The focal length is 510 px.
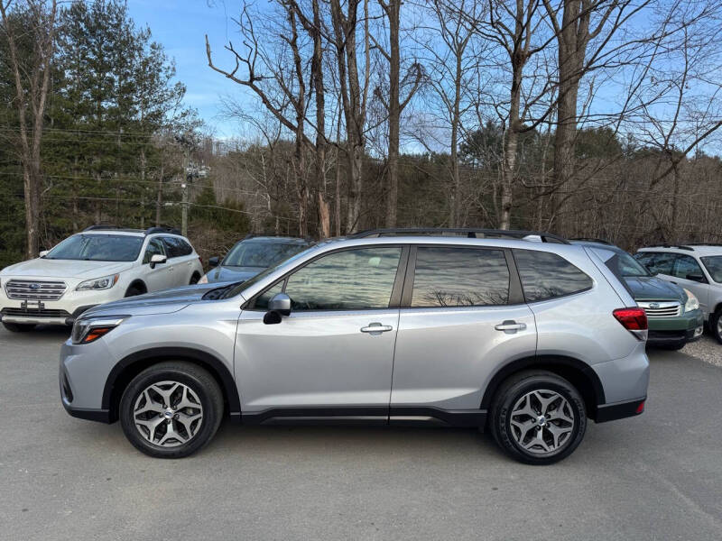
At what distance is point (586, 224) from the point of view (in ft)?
54.4

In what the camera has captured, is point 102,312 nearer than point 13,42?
Yes

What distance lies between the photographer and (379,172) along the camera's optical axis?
20609mm

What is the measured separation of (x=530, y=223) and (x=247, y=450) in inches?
577

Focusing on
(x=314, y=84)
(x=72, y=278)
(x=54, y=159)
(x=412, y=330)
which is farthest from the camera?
(x=54, y=159)

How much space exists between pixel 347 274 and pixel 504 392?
1.47 meters

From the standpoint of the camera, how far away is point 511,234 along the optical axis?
4156 mm

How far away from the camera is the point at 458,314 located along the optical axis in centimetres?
378

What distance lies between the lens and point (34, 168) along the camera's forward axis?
79.7ft

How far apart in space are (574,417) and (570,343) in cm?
56

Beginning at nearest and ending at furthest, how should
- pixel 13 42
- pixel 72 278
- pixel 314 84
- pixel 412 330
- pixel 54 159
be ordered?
1. pixel 412 330
2. pixel 72 278
3. pixel 314 84
4. pixel 13 42
5. pixel 54 159

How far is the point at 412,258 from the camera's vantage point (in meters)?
3.93

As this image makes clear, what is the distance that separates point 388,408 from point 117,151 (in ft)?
109

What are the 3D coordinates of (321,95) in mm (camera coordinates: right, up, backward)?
(-1060, 4738, -13781)

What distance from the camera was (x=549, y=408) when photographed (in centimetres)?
383

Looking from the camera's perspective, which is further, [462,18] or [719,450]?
[462,18]

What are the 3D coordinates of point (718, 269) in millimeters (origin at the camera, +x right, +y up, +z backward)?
(6232, 24, -8891)

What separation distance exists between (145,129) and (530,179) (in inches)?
1088

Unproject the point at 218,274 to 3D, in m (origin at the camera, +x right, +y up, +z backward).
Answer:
(-2.35, -0.07, -8.43)

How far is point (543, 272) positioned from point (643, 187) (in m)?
13.5

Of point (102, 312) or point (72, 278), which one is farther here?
point (72, 278)

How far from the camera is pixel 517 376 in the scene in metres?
3.84

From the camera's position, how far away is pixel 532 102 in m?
10.2
